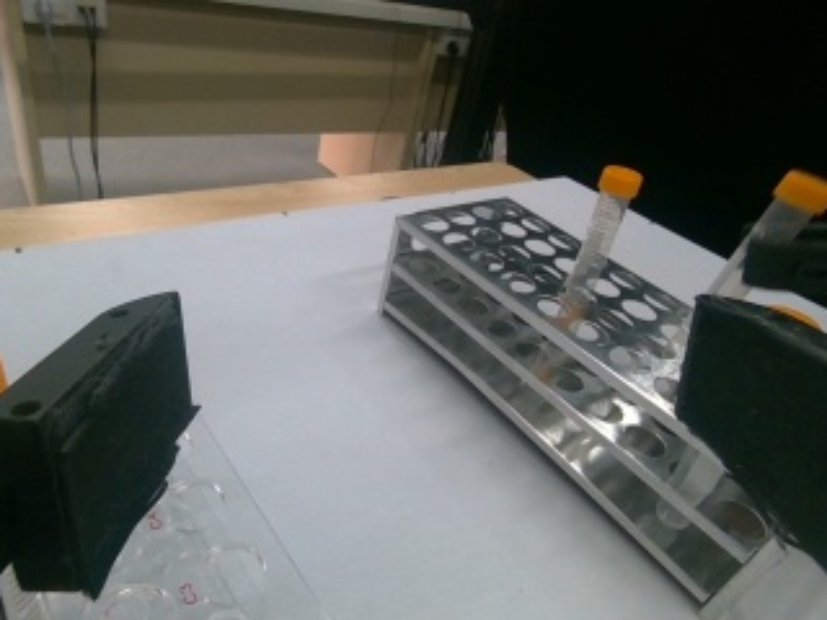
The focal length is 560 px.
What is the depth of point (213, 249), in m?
0.412
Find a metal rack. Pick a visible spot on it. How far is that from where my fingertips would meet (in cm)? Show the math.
Where the fingertips would meet: at (424, 319), depth ≈ 11.2 cm
Metal rack: at (577, 373), depth ≈ 27.8 cm
Forward = object depth - fingertip depth = 27.8 - 11.2 = 16.6 cm
Right of the fingertips ≈ 9.1 cm
Down from the fingertips ≈ 2.9 cm
Total distance = √(forward² + right² + down²) = √(16.6² + 9.1² + 2.9²) = 19.2 cm
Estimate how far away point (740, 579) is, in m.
0.219
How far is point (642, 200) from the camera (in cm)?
125.1
